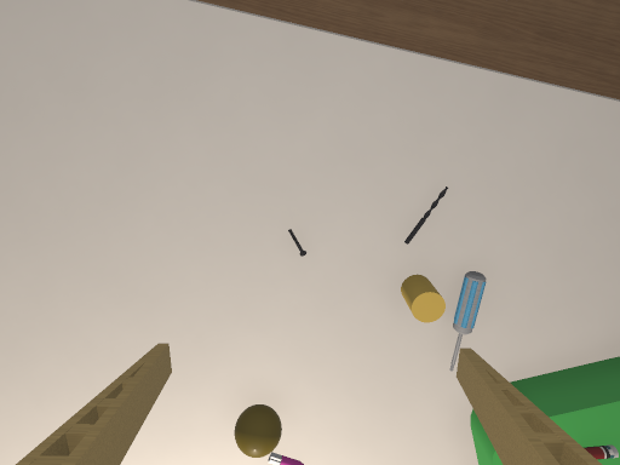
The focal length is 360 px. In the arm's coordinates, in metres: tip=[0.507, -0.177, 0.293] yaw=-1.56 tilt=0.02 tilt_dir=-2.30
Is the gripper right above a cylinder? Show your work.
Cylinder: at (423, 298)
Where the gripper would land: (311, 210)
Gap right in the picture ≈ 0.114 m
Gap up in the picture ≈ -0.081 m
Picture right, in the arm's axes = (cos(yaw), sin(yaw)) = (cos(-1.56), sin(-1.56)) = (0.011, -1.000)
Picture up, in the arm's axes = (-sin(yaw), cos(yaw)) = (1.000, 0.011)
Move = gap right · picture right + gap up · picture up = 0.114 · (0.011, -1.000) + (-0.081) · (1.000, 0.011) = (-0.080, -0.115) m
New position = tip + move = (0.507, -0.177) + (-0.080, -0.115) = (0.427, -0.292) m
Distance to move = √((-0.080)² + (-0.115)²) = 0.140 m
Lined up (within 0.02 m)? 0.140 ≥ 0.02, so no
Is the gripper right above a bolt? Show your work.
Bolt: at (298, 245)
Where the gripper would land: (311, 210)
Gap right in the picture ≈ -0.014 m
Gap up in the picture ≈ -0.038 m
Picture right, in the arm's axes = (cos(yaw), sin(yaw)) = (cos(-1.56), sin(-1.56)) = (0.011, -1.000)
Picture up, in the arm's axes = (-sin(yaw), cos(yaw)) = (1.000, 0.011)
Move = gap right · picture right + gap up · picture up = -0.014 · (0.011, -1.000) + (-0.038) · (1.000, 0.011) = (-0.038, 0.014) m
New position = tip + move = (0.507, -0.177) + (-0.038, 0.014) = (0.469, -0.163) m
Distance to move = √((-0.038)² + 0.014²) = 0.040 m
Lined up (within 0.02 m)? 0.040 ≥ 0.02, so no
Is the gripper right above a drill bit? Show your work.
Drill bit: at (425, 216)
Where the gripper would land: (311, 210)
Gap right in the picture ≈ 0.123 m
Gap up in the picture ≈ -0.004 m
Picture right, in the arm's axes = (cos(yaw), sin(yaw)) = (cos(-1.56), sin(-1.56)) = (0.011, -1.000)
Picture up, in the arm's axes = (-sin(yaw), cos(yaw)) = (1.000, 0.011)
Move = gap right · picture right + gap up · picture up = 0.123 · (0.011, -1.000) + (-0.004) · (1.000, 0.011) = (-0.003, -0.123) m
New position = tip + move = (0.507, -0.177) + (-0.003, -0.123) = (0.504, -0.300) m
Distance to move = √((-0.003)² + (-0.123)²) = 0.123 m
Lined up (within 0.02 m)? 0.123 ≥ 0.02, so no
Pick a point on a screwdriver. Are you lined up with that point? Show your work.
Screwdriver: at (468, 308)
Where the gripper would land: (311, 210)
Gap right in the picture ≈ 0.173 m
Gap up in the picture ≈ -0.104 m
Picture right, in the arm's axes = (cos(yaw), sin(yaw)) = (cos(-1.56), sin(-1.56)) = (0.011, -1.000)
Picture up, in the arm's axes = (-sin(yaw), cos(yaw)) = (1.000, 0.011)
Move = gap right · picture right + gap up · picture up = 0.173 · (0.011, -1.000) + (-0.104) · (1.000, 0.011) = (-0.102, -0.174) m
New position = tip + move = (0.507, -0.177) + (-0.102, -0.174) = (0.405, -0.351) m
Distance to move = √((-0.102)² + (-0.174)²) = 0.202 m
Lined up (within 0.02 m)? 0.202 ≥ 0.02, so no
